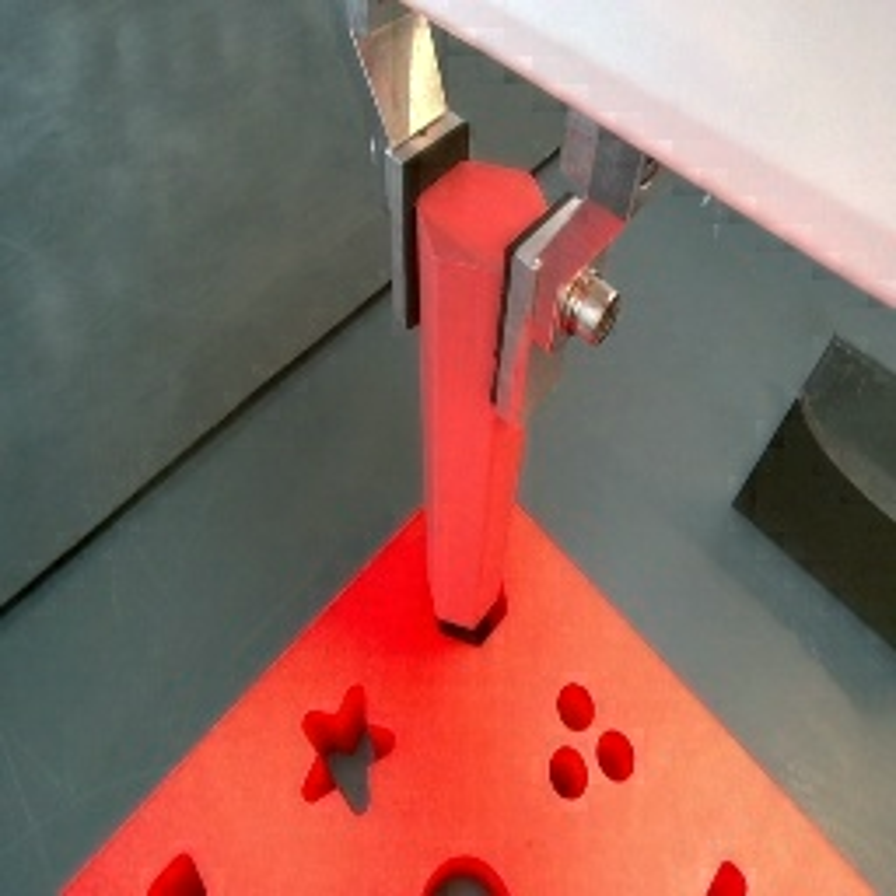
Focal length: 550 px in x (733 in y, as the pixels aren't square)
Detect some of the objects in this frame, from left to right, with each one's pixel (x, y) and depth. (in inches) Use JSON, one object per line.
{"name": "red board with holes", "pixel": [379, 754], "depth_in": 9.0}
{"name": "black block", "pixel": [824, 488], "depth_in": 10.8}

